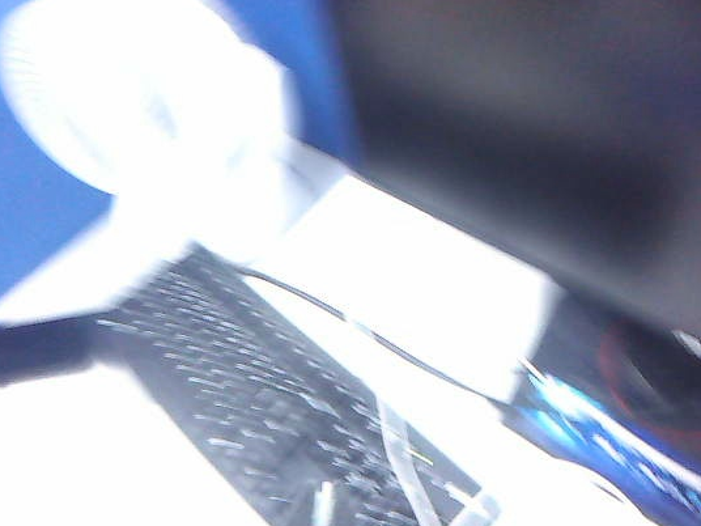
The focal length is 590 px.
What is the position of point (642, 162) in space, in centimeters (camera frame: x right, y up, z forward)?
(16.4, 5.6, 32.7)

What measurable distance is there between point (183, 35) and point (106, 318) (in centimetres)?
30.4

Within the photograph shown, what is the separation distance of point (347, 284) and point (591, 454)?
11.74 inches

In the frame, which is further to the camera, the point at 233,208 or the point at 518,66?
the point at 233,208

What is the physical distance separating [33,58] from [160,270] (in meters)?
0.24

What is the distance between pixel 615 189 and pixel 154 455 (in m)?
0.47

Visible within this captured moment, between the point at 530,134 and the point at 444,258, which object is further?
the point at 444,258

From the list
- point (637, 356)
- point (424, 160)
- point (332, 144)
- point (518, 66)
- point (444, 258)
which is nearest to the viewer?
point (518, 66)

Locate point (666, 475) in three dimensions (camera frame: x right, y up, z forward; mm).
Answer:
(263, -177, 487)

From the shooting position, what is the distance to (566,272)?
1.471 feet

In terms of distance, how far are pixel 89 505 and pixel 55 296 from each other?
28.7 cm

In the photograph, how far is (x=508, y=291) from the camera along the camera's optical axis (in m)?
0.63

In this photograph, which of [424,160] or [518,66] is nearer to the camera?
[518,66]

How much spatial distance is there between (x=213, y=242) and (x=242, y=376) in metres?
0.20

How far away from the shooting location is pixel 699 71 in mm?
270

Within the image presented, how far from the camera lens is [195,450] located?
22.33 inches

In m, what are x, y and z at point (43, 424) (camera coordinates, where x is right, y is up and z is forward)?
(-0.307, -0.162, 0.616)

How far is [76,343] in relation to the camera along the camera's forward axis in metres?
0.67

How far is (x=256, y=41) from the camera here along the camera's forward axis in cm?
72.8

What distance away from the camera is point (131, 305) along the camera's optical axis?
658 mm

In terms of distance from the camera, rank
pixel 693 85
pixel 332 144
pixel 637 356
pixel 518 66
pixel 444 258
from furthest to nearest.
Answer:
pixel 332 144 → pixel 444 258 → pixel 637 356 → pixel 518 66 → pixel 693 85

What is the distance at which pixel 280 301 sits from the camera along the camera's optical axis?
659 millimetres

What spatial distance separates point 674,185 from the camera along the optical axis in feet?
1.06
